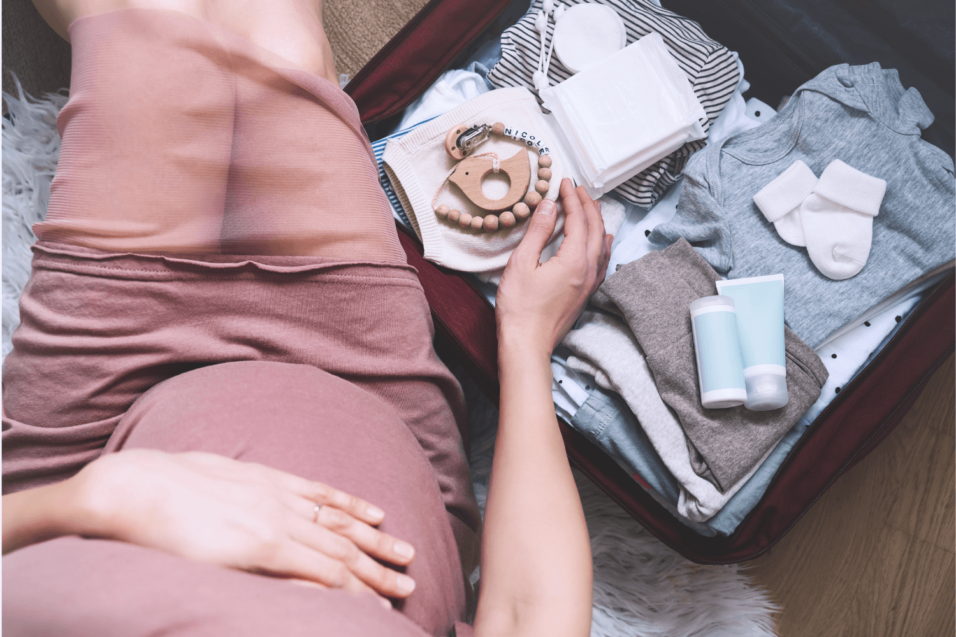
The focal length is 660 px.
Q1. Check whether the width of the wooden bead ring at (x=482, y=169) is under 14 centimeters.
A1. yes

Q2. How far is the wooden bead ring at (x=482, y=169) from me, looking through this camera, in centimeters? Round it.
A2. 67 centimeters.

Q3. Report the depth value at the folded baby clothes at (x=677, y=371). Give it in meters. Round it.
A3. It's roughly 0.61 meters from the lens.

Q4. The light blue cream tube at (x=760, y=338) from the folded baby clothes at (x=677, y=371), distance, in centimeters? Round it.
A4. I get 8 centimeters.

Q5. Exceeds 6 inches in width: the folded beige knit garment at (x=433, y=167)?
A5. yes

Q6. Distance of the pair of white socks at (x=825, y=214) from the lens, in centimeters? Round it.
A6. It's roughly 65 centimeters from the lens.

